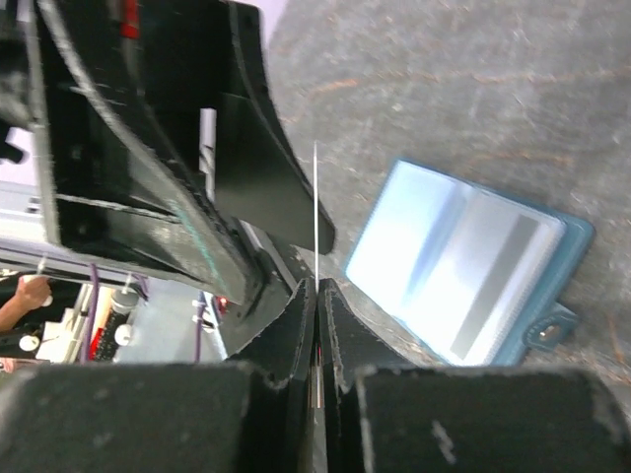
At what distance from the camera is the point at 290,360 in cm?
7.8

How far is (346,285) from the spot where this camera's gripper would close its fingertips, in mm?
197

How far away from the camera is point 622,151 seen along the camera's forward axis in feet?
0.662

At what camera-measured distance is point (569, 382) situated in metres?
0.032

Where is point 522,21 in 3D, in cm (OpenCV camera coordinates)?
(13.3, -13.9, 27.1)

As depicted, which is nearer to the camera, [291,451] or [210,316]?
[291,451]

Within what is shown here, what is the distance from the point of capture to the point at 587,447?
29 millimetres

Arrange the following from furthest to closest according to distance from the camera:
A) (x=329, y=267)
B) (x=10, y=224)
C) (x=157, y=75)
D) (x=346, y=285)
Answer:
(x=10, y=224) > (x=329, y=267) > (x=346, y=285) > (x=157, y=75)

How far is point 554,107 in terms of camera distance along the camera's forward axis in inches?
9.33

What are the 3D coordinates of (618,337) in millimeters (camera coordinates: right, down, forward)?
(133, 44, 183)

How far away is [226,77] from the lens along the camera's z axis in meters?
0.195

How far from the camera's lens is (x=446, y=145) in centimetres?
29.5

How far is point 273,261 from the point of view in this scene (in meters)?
0.450

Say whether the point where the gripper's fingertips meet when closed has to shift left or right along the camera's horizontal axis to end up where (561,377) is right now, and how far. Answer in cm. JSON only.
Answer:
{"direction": "right", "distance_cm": 1.8}

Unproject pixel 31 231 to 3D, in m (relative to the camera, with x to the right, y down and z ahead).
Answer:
(-0.279, -0.005, 0.419)

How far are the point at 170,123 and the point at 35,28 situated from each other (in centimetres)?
6.3

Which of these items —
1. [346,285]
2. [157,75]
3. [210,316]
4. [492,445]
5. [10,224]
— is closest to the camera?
[492,445]

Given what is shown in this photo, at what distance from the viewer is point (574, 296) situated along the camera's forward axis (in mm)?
203

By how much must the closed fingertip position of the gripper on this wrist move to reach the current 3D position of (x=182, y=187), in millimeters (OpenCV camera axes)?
(-45, -34, -8)

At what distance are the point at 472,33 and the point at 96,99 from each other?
269 mm

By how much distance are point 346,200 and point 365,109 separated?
0.087 m

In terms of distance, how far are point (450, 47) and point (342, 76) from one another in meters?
0.142

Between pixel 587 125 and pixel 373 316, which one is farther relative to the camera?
pixel 373 316

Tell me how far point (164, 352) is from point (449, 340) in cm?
52.1

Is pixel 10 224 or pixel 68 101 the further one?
pixel 10 224

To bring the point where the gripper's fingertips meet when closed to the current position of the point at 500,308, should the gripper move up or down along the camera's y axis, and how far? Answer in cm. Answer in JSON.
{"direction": "down", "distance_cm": 2.1}

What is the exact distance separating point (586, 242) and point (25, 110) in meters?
0.267
